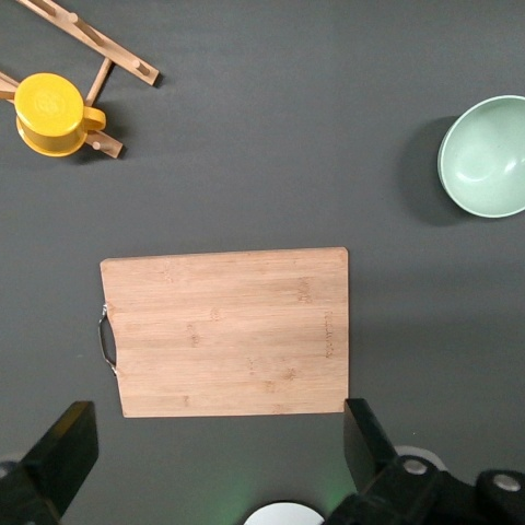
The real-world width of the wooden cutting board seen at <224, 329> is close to 0.328 m.
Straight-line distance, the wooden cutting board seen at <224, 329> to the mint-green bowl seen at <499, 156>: 0.415 m.
